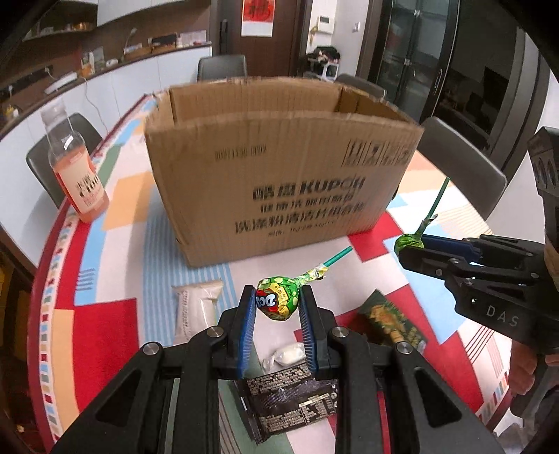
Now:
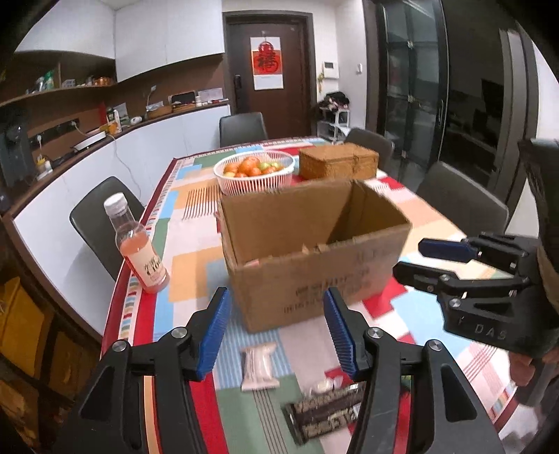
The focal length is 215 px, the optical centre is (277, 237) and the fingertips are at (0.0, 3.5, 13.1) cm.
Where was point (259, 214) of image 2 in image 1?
[218, 106]
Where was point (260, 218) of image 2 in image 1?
[218, 108]
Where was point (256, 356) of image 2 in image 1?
[192, 300]
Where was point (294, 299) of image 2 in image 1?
[251, 211]
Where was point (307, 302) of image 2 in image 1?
[272, 218]
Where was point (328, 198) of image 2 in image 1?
[310, 101]
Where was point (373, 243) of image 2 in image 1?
[375, 132]
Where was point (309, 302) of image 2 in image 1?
[275, 220]
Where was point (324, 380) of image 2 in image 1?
[293, 346]
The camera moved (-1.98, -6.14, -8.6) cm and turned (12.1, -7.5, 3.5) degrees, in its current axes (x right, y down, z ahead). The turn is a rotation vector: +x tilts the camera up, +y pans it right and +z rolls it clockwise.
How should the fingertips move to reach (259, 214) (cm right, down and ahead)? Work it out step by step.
Match in image 1: (218, 106)
Lens distortion: too large to triangulate
Estimated depth ≈ 33.7 cm
Right of the camera ≈ -2.7 cm
Down from the camera ≈ -3.7 cm
From the fingertips = (right, down, depth) - fingertips = (-2.7, -3.7, 33.7) - (0.0, 3.5, 13.1) = (-2.7, -7.2, 20.6) cm
Would the fingertips close on that exact spot? no
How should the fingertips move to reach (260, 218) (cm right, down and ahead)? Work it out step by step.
Match in image 1: (218, 108)
Lens distortion: too large to triangulate
Estimated depth ≈ 34.2 cm
Right of the camera = (x - centre x) × depth / focal length = (260 - 277) × 34.2 / 215 = -2.7 cm
Down from the camera = (y - centre y) × depth / focal length = (218 - 237) × 34.2 / 215 = -3.0 cm
From the fingertips = (right, down, depth) - fingertips = (-2.7, -3.0, 34.2) - (0.0, 3.5, 13.1) = (-2.7, -6.5, 21.1) cm
Would the fingertips close on that exact spot? no
